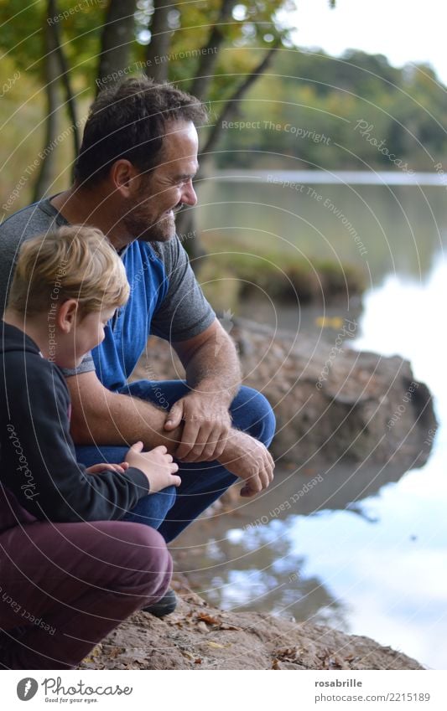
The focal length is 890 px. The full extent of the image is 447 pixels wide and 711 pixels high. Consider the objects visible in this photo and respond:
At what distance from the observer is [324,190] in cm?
2964

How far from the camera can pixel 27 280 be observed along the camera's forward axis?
7.44ft

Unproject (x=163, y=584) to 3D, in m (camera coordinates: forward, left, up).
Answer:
(2.33, 0.16, -0.60)

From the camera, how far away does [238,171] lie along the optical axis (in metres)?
25.6

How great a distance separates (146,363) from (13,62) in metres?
6.25

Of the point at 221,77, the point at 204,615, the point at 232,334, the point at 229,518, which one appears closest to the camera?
the point at 204,615

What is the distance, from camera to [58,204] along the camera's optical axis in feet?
9.02

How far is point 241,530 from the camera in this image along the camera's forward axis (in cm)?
460

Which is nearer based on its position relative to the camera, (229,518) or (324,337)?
(229,518)

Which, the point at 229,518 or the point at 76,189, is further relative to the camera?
the point at 229,518

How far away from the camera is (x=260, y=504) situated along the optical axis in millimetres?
4961

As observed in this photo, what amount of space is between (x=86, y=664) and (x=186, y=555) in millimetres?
1690

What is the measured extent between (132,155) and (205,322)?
2.25 ft

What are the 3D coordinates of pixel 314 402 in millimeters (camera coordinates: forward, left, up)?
(5812, -597, -307)

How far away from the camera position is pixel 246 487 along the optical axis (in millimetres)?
2938

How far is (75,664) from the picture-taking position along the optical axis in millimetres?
2404

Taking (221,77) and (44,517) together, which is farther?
(221,77)

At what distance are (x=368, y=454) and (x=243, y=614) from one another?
258cm

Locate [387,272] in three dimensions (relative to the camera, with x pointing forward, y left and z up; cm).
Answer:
(1382, -254, 129)

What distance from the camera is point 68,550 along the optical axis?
86.8 inches

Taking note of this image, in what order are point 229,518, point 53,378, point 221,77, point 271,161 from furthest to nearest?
point 271,161, point 221,77, point 229,518, point 53,378

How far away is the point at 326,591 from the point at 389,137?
12258 mm

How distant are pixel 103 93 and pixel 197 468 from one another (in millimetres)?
1266
